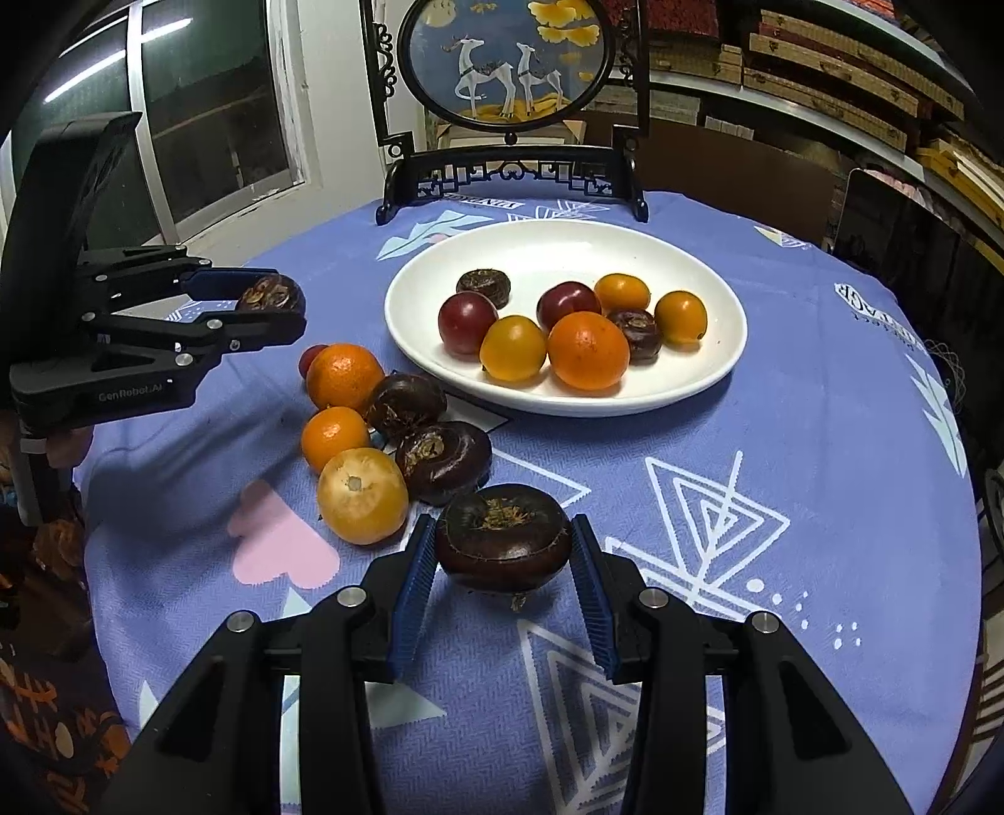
1. Tell me the distance from the camera to the white plate. Measure in metres. Digits only.
0.333
2. Tell me the distance from the camera to the red fruit at (469,315). Measure in metres. Digits only.
0.217
3. Tell me the distance from the camera to the dark fruit at (503,536). Measure in metres. Digits only.
0.104
